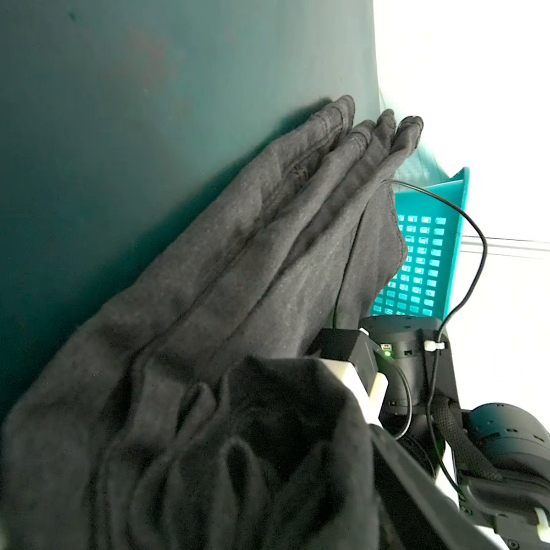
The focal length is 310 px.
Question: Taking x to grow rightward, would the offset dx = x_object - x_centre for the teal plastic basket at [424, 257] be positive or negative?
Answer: Positive

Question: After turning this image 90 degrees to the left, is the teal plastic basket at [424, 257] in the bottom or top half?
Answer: Top

